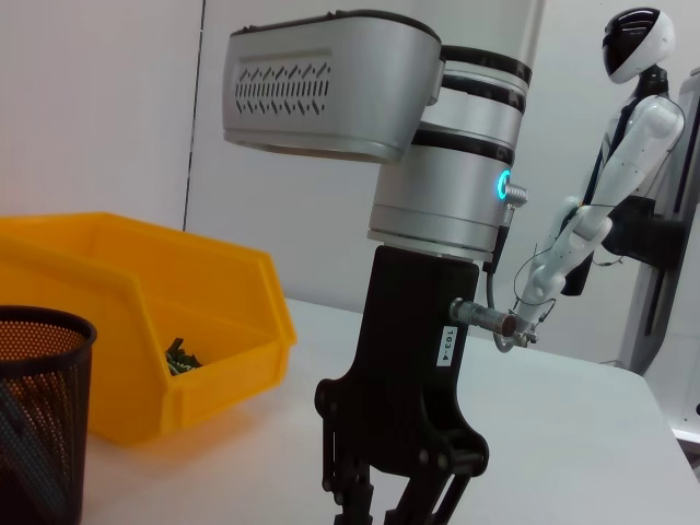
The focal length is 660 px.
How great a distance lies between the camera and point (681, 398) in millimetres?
1938

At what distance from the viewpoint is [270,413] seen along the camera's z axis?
0.51 metres

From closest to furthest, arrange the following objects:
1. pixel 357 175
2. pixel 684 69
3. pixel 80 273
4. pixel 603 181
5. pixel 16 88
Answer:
1. pixel 80 273
2. pixel 16 88
3. pixel 357 175
4. pixel 603 181
5. pixel 684 69

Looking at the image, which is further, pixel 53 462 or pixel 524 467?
pixel 524 467

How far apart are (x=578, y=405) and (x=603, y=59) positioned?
63.62 inches

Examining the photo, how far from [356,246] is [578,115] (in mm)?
1534

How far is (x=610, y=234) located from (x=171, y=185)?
157.0 cm

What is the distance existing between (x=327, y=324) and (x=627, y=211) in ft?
5.02

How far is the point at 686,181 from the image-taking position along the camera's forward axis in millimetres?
1969

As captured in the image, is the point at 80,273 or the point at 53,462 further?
the point at 80,273

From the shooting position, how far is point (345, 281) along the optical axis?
86.3cm

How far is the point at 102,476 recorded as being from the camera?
1.295 ft

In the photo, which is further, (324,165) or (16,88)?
(324,165)

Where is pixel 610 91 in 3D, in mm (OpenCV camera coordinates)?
(836, -545, 2099)

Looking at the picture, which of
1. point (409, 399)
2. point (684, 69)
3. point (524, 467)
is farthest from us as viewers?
point (684, 69)

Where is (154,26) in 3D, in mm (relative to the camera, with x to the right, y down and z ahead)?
(-210, -268, 753)

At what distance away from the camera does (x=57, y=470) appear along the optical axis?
0.32m

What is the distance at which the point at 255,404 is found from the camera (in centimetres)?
52.1

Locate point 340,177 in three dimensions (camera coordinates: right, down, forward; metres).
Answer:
(-0.003, -0.112, 0.844)

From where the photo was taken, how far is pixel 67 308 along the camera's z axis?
1.410ft

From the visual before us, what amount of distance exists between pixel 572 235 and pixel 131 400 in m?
1.57

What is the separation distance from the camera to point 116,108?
71.1 centimetres

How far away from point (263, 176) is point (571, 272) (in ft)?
4.52
